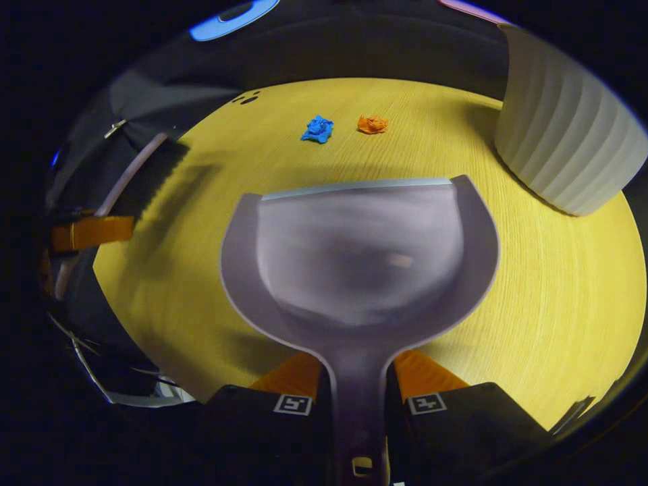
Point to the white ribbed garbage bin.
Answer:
(568, 152)

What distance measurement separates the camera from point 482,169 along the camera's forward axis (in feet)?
0.637

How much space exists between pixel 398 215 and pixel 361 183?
0.145 ft

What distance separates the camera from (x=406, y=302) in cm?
14.1

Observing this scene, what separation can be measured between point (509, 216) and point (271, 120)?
39.8 cm

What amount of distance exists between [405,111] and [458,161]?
15.5cm

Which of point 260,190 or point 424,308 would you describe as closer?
point 424,308

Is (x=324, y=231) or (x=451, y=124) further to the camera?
(x=451, y=124)

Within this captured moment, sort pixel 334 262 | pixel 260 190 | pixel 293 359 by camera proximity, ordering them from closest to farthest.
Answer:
pixel 293 359 → pixel 334 262 → pixel 260 190

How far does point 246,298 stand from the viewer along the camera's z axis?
5.53 inches

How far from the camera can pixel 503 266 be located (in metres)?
0.142

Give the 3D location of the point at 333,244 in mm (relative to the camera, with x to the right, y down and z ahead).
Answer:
(8, 2, 172)

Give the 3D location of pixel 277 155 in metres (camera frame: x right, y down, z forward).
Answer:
(-0.066, -0.132, 0.265)

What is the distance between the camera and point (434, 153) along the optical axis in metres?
0.218

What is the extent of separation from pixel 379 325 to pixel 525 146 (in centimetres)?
25.2

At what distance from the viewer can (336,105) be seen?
0.311 metres

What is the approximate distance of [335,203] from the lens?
0.179m

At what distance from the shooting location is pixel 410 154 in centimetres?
22.3

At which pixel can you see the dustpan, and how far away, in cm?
(359, 260), 16.3 cm
